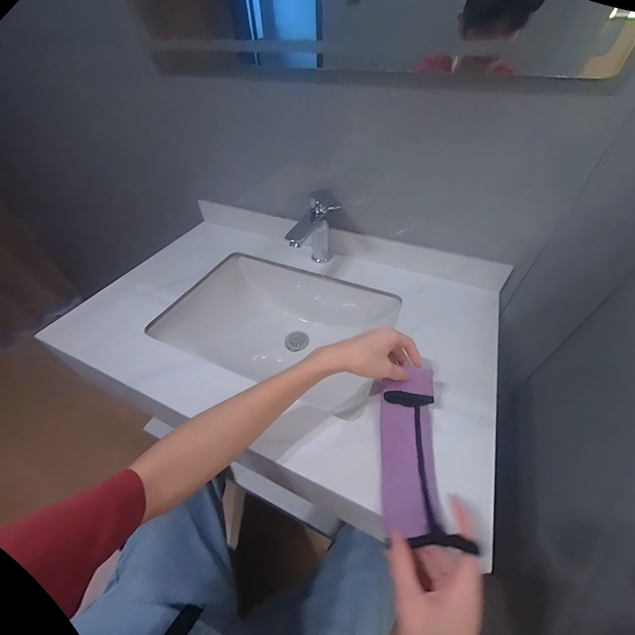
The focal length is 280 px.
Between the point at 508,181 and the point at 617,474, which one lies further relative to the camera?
the point at 508,181

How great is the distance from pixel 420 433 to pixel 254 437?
0.738 feet

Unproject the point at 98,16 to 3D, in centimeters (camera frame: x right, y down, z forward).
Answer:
(-14.1, -19.4, 18.0)

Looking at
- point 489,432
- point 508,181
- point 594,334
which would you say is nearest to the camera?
point 489,432

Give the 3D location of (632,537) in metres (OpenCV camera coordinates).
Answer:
(0.403, 0.282, 0.359)

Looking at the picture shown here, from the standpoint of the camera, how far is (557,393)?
603 millimetres

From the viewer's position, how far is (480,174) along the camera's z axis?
60.9 centimetres

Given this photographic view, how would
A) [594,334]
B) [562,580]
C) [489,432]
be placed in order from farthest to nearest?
[594,334] → [562,580] → [489,432]

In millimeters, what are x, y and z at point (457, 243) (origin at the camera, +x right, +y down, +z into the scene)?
(334, -176, 669)

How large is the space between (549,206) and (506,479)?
611 mm

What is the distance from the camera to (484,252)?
65.6cm

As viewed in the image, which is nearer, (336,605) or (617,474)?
(617,474)

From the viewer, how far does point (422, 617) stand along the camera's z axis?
238 millimetres

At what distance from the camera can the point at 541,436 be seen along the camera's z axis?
602 mm

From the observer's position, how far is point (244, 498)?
1.09 m

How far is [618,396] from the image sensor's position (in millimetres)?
450

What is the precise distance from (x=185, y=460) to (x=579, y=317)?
0.74 meters

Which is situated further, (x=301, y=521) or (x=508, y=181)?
(x=301, y=521)

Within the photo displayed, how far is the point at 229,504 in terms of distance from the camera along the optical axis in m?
1.02

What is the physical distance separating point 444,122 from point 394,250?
26.5 centimetres

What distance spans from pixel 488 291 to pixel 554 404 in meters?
0.28

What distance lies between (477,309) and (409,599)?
0.47 metres

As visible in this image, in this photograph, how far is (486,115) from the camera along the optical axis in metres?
0.56
